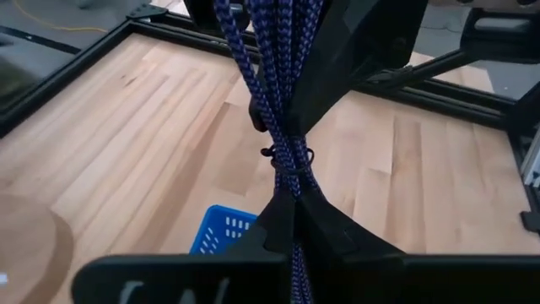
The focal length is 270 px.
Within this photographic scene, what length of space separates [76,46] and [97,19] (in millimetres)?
406

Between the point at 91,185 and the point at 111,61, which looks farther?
the point at 111,61

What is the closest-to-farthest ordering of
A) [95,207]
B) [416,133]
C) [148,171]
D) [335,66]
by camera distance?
[335,66], [95,207], [148,171], [416,133]

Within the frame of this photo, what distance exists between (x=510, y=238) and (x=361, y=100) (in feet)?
0.96

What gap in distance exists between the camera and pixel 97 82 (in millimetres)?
454

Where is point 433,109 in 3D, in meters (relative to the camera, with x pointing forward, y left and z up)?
(0.488, -0.290, 0.082)

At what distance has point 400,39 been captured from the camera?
122 mm

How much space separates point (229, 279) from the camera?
36mm

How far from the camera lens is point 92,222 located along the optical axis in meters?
0.31

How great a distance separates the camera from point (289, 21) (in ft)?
0.27

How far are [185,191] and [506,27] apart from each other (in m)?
0.33

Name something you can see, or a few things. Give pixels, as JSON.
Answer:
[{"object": "thin tie", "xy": [287, 158]}]

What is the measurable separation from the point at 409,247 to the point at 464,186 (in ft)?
0.48

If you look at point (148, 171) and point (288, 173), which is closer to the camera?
point (288, 173)

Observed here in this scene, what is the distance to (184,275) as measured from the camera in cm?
3.6

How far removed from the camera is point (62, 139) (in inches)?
14.87

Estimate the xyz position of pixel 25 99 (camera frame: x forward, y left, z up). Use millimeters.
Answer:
(398, 363, 82)

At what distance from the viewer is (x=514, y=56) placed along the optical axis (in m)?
0.13
